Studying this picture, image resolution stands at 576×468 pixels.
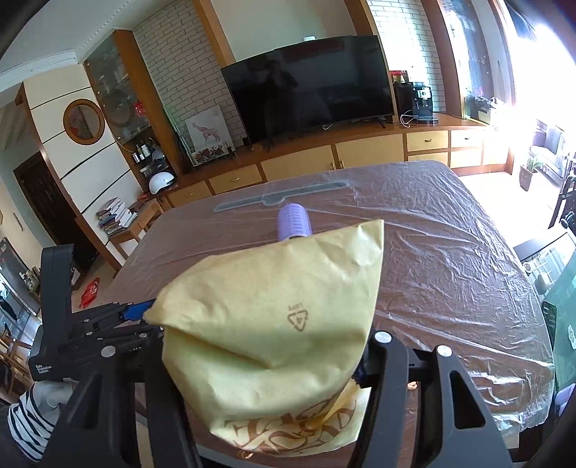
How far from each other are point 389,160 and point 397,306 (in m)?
1.658

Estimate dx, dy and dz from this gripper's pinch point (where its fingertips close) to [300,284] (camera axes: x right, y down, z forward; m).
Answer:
(0.006, -0.024, -0.062)

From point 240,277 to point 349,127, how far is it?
1.855 metres

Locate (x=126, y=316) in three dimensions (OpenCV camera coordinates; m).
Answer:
(-0.163, 0.079, 0.189)

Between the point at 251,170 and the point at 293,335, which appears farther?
the point at 251,170

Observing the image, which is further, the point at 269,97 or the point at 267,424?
the point at 269,97

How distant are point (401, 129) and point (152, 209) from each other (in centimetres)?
215.7

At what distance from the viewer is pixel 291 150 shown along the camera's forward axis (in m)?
1.518

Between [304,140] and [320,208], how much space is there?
1490 mm

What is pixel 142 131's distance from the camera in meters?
1.708

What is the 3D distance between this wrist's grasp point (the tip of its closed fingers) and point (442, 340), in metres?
0.145

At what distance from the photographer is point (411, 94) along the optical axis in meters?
1.232

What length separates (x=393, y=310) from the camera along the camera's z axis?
0.176 metres

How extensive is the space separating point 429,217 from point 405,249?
0.233ft

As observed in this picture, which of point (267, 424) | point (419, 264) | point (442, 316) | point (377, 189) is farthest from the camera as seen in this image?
point (377, 189)

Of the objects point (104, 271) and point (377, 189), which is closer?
point (377, 189)

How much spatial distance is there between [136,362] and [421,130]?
6.254 ft

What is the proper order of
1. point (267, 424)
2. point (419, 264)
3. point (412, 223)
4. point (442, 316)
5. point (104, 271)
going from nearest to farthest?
point (267, 424)
point (442, 316)
point (419, 264)
point (412, 223)
point (104, 271)

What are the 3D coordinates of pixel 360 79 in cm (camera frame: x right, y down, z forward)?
(62.6, -123.2, 124.2)

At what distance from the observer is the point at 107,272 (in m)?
2.090

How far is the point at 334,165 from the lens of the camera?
1.553m

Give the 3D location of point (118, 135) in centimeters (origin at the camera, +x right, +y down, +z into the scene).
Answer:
(-165.0, -111.9, 165.9)

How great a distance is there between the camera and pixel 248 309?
2.44 inches

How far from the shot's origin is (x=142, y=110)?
1.525 metres

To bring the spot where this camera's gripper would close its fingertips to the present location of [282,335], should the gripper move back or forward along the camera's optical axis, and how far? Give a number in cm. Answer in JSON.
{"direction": "back", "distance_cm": 6.8}

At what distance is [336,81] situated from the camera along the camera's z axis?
1291 mm

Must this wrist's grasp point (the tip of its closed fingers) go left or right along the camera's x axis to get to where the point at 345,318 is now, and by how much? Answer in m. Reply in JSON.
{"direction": "right", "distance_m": 0.020}
